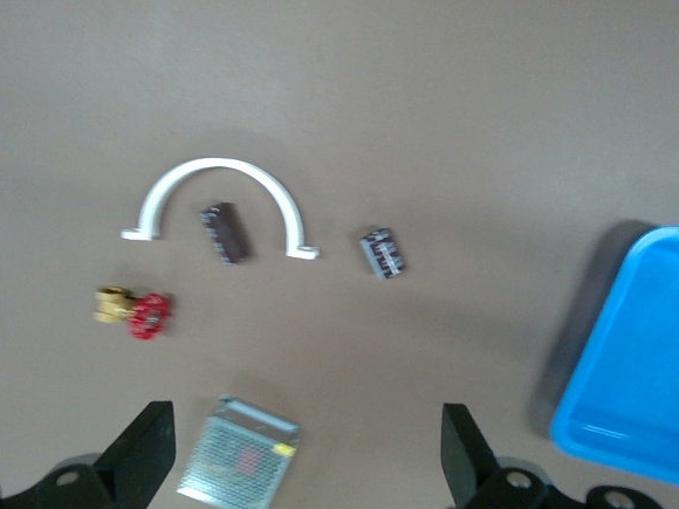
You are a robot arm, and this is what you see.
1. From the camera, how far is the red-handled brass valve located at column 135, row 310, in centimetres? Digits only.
46.3
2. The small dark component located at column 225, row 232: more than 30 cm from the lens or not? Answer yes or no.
Yes.
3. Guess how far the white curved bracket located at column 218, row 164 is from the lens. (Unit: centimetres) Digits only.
44.9
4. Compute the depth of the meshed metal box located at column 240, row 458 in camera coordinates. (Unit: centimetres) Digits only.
50.7
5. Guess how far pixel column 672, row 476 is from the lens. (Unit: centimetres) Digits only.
49.4
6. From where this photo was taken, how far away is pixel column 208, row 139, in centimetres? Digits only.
46.1
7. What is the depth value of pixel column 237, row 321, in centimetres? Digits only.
50.4
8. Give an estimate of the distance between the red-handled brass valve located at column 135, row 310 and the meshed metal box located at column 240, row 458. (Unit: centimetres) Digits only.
20.3
